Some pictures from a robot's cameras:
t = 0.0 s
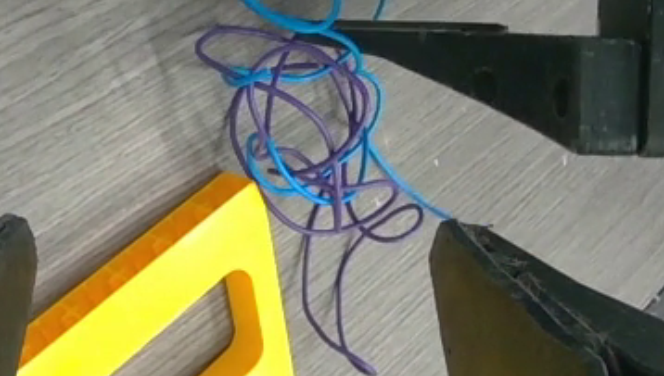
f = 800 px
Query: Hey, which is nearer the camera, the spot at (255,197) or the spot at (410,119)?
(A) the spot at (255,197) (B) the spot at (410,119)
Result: (A) the spot at (255,197)
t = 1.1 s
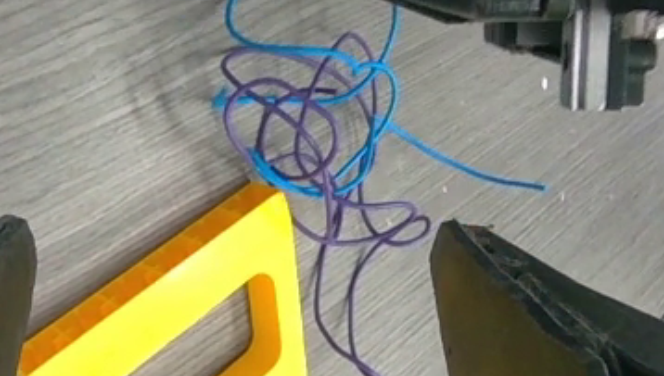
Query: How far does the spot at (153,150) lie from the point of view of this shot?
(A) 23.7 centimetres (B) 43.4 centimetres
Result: (A) 23.7 centimetres
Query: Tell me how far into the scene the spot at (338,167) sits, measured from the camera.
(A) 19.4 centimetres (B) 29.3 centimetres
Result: (B) 29.3 centimetres
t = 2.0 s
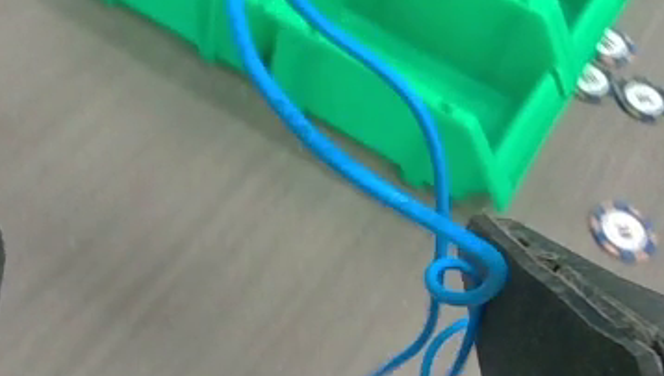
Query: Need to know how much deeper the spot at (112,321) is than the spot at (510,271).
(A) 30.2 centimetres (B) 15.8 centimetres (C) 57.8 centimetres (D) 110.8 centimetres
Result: (A) 30.2 centimetres
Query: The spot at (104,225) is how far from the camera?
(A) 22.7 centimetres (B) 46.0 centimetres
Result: (B) 46.0 centimetres
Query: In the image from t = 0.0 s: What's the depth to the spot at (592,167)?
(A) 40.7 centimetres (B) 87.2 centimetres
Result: (A) 40.7 centimetres
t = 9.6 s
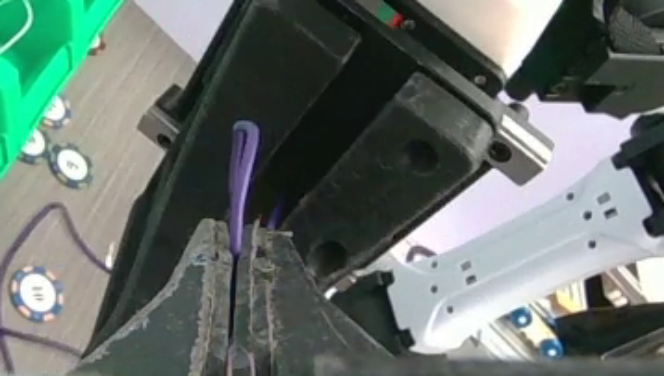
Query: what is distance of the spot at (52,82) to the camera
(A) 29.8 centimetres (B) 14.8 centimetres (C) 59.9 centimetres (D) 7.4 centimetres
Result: (C) 59.9 centimetres
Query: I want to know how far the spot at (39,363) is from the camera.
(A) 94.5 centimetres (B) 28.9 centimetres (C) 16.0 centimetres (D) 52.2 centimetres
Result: (D) 52.2 centimetres
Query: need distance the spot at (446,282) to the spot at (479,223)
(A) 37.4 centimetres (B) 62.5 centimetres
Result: (A) 37.4 centimetres
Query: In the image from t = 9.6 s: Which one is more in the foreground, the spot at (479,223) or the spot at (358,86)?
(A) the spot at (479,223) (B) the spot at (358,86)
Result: (B) the spot at (358,86)
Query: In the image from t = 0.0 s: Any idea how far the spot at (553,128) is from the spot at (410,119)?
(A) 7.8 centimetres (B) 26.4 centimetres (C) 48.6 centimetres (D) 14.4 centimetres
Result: (D) 14.4 centimetres
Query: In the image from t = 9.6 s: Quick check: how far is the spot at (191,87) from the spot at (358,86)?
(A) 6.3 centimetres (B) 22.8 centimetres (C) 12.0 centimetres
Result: (A) 6.3 centimetres
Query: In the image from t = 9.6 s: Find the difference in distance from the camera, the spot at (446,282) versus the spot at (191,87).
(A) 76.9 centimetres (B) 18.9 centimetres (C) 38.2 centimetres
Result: (C) 38.2 centimetres
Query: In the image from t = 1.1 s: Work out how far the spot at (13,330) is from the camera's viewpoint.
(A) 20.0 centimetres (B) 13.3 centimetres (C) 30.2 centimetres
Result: (B) 13.3 centimetres
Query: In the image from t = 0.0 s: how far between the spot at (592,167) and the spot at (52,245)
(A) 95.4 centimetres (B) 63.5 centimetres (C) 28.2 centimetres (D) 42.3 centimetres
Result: (C) 28.2 centimetres
